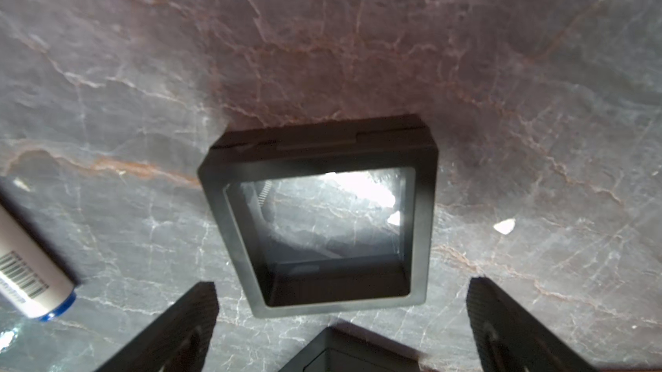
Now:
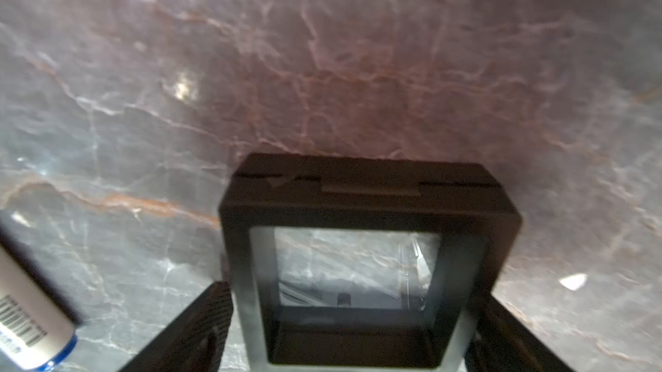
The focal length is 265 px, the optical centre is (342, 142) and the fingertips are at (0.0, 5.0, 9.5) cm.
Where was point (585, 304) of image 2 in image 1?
[518, 247]
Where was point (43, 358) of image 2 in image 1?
[45, 309]
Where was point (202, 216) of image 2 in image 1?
[178, 176]
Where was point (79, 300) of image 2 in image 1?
[76, 260]
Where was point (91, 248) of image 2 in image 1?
[84, 209]
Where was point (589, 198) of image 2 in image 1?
[505, 149]
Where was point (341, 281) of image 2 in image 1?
[305, 232]
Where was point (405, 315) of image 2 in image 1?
[380, 258]
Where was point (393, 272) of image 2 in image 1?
[349, 222]
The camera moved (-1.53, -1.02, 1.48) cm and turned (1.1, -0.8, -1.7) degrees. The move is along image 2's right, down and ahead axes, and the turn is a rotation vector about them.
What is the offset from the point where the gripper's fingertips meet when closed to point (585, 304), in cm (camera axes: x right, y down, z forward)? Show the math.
Same point in image 1: (518, 247)
Lens distortion: small
Without the rotation = (518, 247) rotated by (-1.1, 0.8, 1.7) degrees = (521, 259)
Parallax in x = 521 - 585 = -64 px
Pixels from centre = 521 - 342 = 179 px
Depth = (focal length × move right - pixels from centre × move ahead) / parallax = (265 × (-1.53) - 179 × 1.48) / (-64) = (-405.45 - 264.92) / (-64) = -670.37 / (-64) = 10.5 cm
Right of the camera ≈ 9.7 cm
Down from the camera ≈ 6.0 cm
Offset = (right, down, depth) - fingertips = (9.7, 6.0, 10.5) - (0.0, 5.0, 9.5) = (9.7, 1.0, 1.0) cm
If I closed now, would that point be between the fingertips? no
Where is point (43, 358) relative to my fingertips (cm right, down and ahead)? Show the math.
Same point in image 1: (45, 309)
Lens distortion: small
Without the rotation = (45, 309) rotated by (-1.1, 0.8, 1.7) degrees = (45, 305)
Parallax in y = 305 - 358 = -53 px
Pixels from centre = 305 - 142 = 163 px
Depth = (focal length × move down - pixels from centre × move ahead) / parallax = (265 × (-1.02) - 163 × 1.48) / (-53) = (-270.3 - 241.24) / (-53) = -511.54 / (-53) = 9.7 cm
Right of the camera ≈ -11.1 cm
Down from the camera ≈ 7.4 cm
Offset = (right, down, depth) - fingertips = (-11.1, 7.4, 9.7) - (0.0, 5.0, 9.5) = (-11.1, 2.4, 0.2) cm
If I closed now, would that point be between the fingertips? no
